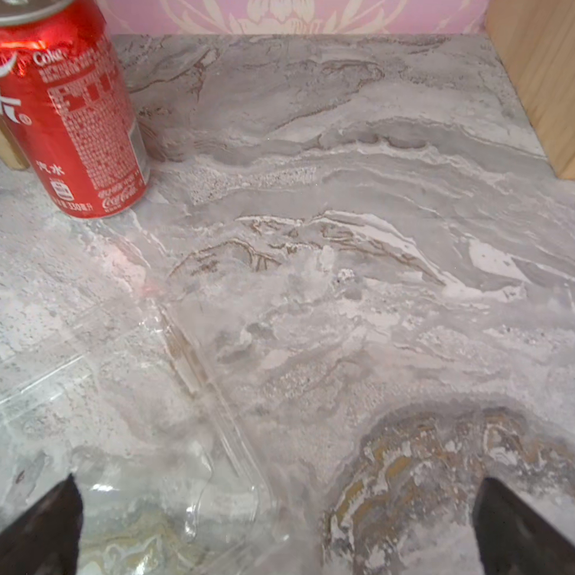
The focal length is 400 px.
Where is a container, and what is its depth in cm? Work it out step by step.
Position in the image: (36, 48)
Edge pixels: (3, 116), (115, 53)
Span in the image = √((115 − 3)² + (116 − 53)²) = 129 px
True span ≈ 6.2 cm
Distance = focal length × true span ÷ span in the image = 400 × 6.2 ÷ 129 = 19.2 cm
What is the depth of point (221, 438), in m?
0.19
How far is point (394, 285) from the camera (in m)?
0.23
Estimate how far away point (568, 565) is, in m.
0.07
